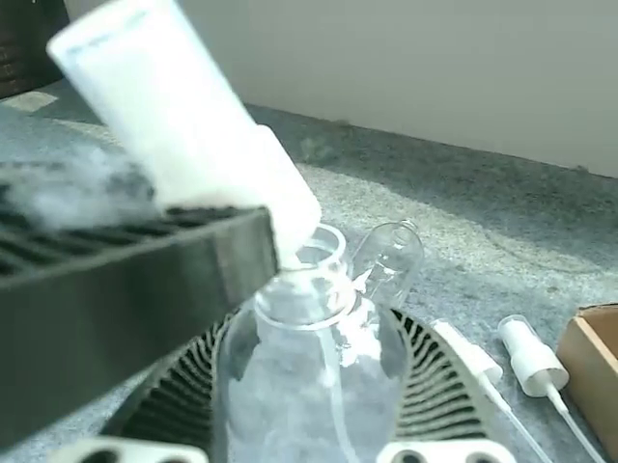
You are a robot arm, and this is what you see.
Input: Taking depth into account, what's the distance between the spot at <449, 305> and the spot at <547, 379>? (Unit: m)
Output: 0.072 metres
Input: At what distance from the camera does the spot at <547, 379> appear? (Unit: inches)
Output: 8.3 inches
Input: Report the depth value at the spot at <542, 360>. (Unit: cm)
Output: 21.4 centimetres
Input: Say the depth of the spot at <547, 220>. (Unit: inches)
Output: 13.3 inches
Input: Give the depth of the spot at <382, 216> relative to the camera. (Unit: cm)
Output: 34.8 centimetres
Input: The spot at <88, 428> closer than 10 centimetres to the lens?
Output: nope
